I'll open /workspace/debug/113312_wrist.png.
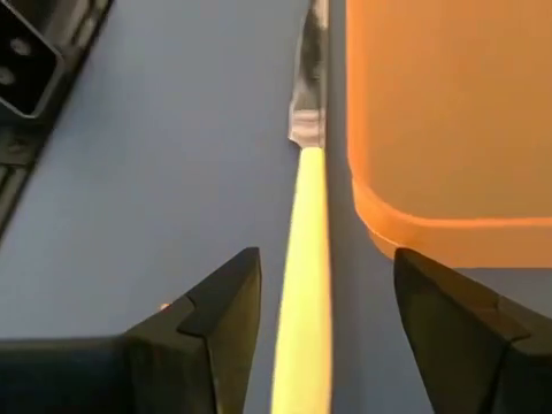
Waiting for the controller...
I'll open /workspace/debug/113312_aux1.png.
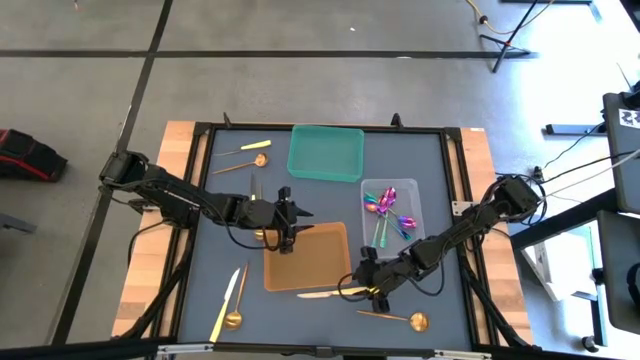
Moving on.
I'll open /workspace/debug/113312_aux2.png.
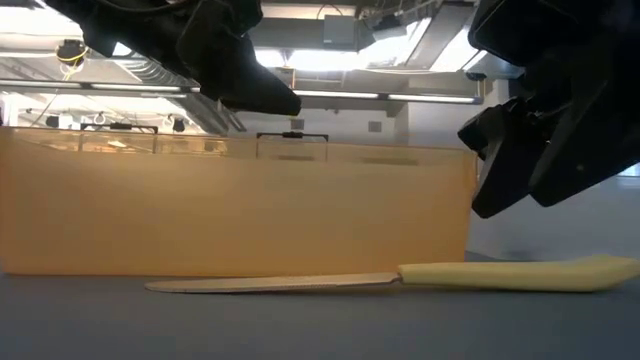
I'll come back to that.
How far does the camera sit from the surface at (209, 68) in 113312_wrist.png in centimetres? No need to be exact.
~19 cm

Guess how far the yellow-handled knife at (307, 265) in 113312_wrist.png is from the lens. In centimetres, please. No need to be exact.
~14 cm

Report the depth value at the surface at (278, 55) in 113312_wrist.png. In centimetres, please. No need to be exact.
~18 cm

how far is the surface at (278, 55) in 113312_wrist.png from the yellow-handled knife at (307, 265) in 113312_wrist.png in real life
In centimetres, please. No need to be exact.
~11 cm

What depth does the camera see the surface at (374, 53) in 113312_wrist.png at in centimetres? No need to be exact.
~17 cm

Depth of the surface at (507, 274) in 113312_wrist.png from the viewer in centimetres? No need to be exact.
~13 cm

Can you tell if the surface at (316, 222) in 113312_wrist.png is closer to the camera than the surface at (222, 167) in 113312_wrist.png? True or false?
true

